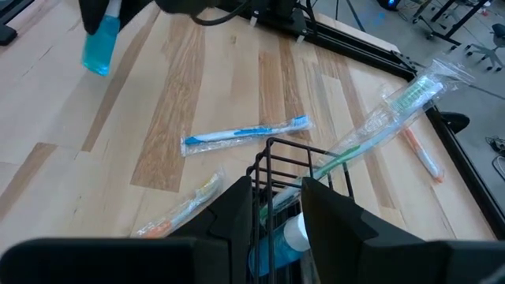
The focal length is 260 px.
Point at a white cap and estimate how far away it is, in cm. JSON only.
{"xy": [295, 233], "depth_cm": 16.8}
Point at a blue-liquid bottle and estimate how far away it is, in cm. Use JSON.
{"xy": [100, 42], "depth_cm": 27.5}
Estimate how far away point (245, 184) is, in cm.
9.5
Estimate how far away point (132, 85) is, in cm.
31.3
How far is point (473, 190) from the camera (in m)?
0.446
